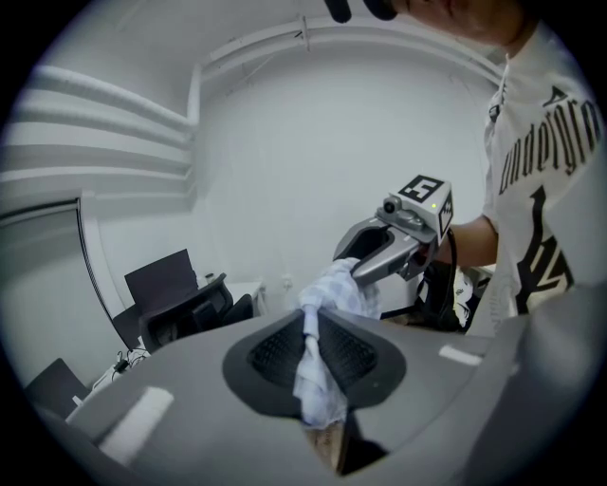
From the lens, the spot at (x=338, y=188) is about 44 in away.
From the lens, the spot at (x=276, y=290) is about 55 in away.
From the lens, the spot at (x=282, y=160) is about 44 in away.
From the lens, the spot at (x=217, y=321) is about 13 in away.
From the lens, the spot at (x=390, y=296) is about 51 in away.
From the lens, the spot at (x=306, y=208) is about 47 in away.
